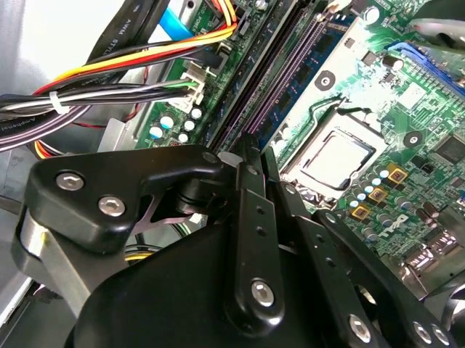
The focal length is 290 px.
Jaw opening for the processor socket at (341, 148) in metres? 0.055 m
What's the range from the camera to the processor socket at (341, 148) in metres? 0.184 m
